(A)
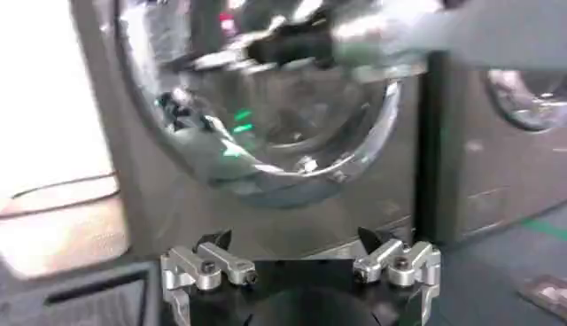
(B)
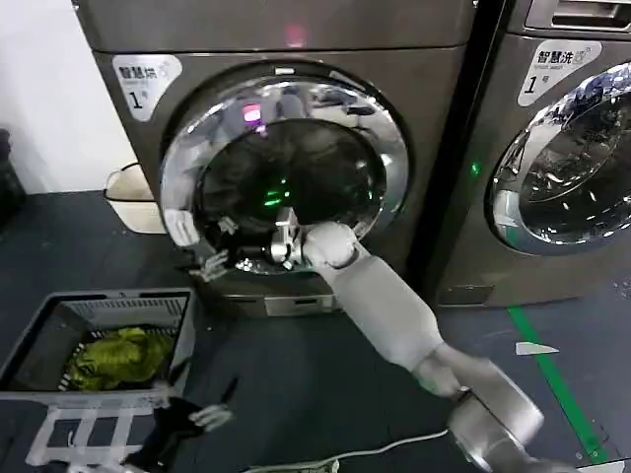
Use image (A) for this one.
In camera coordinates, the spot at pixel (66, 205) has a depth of 72 cm.
